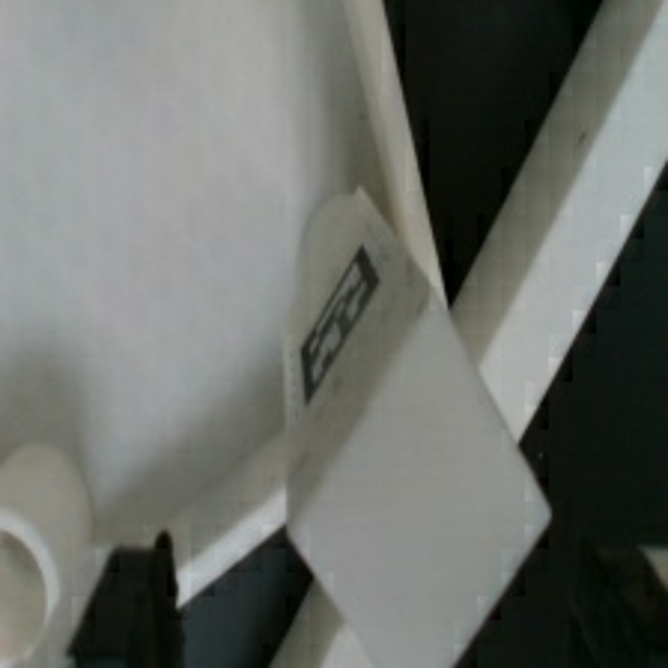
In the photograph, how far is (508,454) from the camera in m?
0.074

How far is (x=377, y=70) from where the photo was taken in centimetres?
12.6

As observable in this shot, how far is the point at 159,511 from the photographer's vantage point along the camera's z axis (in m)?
0.168

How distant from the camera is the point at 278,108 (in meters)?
0.149

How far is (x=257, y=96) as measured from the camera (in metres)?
0.148

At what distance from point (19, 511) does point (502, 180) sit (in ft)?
0.533

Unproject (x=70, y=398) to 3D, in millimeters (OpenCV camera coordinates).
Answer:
(-89, 13, 157)

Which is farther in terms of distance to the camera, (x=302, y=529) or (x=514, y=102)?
(x=514, y=102)

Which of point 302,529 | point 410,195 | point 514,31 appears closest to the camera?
point 302,529

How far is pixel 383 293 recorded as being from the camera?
3.33 inches

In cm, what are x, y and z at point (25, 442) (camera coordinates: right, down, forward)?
(-10.5, 2.2, 15.8)

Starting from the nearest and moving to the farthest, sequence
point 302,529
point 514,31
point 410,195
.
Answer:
point 302,529, point 410,195, point 514,31

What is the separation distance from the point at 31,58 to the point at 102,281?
41 mm

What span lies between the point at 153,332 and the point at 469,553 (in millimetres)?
117

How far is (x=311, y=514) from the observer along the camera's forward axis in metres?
0.072

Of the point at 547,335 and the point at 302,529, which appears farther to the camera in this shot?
the point at 547,335

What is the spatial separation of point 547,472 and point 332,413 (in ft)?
0.455

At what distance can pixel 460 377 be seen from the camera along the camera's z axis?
0.232ft

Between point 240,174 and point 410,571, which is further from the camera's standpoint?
point 240,174

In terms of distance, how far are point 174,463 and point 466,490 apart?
120 mm

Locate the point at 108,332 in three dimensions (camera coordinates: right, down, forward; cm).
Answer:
(-7.5, 0.1, 15.5)

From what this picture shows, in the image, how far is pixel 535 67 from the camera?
0.159 meters
